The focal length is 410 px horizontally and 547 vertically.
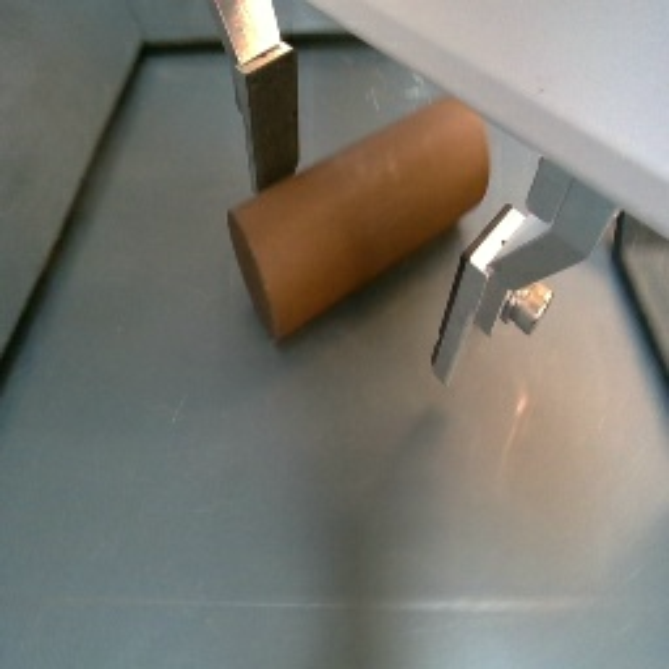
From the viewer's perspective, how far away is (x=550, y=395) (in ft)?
0.48

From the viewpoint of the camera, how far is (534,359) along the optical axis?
155mm

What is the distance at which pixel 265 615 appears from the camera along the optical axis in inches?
4.70

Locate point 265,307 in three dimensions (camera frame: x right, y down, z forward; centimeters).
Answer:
(-2.2, -0.8, 14.5)

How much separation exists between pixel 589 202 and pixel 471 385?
0.08 m

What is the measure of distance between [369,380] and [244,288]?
63 millimetres

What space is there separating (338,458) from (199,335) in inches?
2.71

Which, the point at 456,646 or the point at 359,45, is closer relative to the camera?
the point at 456,646

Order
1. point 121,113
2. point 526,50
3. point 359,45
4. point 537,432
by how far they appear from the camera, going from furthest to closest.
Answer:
point 359,45 > point 121,113 > point 537,432 > point 526,50

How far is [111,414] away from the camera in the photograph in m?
0.15

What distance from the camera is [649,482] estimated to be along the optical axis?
13.2 cm

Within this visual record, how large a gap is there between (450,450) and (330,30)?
0.719ft

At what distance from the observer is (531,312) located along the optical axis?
112 mm

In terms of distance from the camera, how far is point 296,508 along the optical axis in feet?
0.44

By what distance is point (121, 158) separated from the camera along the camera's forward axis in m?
0.22

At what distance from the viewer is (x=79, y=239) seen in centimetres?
19.5

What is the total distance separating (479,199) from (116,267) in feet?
0.53

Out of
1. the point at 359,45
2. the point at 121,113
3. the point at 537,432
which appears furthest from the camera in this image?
the point at 359,45

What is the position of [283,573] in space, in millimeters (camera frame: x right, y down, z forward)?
(-13, 54, 124)

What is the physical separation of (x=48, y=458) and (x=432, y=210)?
15.6 cm

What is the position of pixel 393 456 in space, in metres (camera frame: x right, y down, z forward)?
(0.023, 0.030, 0.140)

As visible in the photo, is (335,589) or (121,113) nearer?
(335,589)

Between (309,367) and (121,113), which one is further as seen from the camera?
(121,113)
